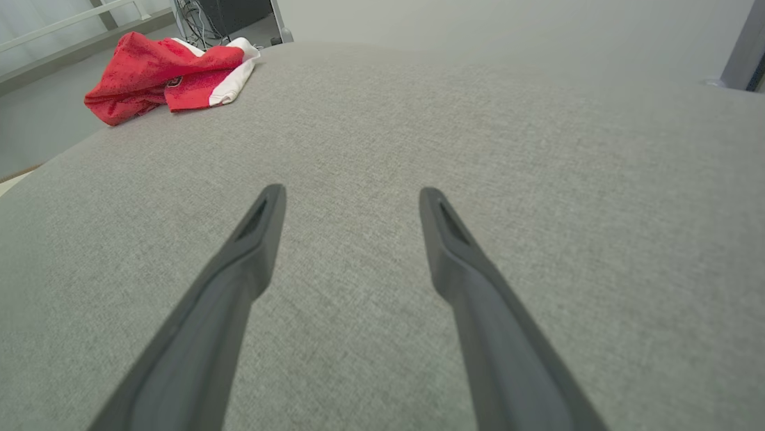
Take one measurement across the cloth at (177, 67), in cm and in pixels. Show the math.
Actual span ≈ 18.6 cm
Opposite edges: (98, 83), (258, 52)
Span in pixels = √((258 - 98)² + (83 - 52)²) = 163 px
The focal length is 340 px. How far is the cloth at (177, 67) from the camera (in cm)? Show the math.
Distance = focal length · actual span / span in pixels = 340 · 18.6 / 163 = 38.8 cm
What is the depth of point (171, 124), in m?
0.351
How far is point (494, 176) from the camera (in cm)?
20.5
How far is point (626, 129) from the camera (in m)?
0.219
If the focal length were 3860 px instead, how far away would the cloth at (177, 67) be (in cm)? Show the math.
Distance = focal length · actual span / span in pixels = 3860 · 18.6 / 163 = 440.5 cm
